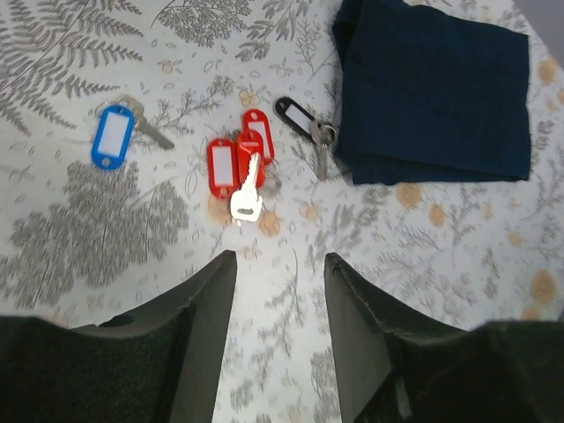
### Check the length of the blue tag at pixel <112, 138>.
0.047 m

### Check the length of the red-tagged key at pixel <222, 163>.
0.048 m

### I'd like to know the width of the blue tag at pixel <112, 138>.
0.022 m

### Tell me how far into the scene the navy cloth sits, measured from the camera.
0.317 m

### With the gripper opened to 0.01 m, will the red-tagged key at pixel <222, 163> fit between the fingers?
No

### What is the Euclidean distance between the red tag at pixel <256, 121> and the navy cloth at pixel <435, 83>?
0.174 m

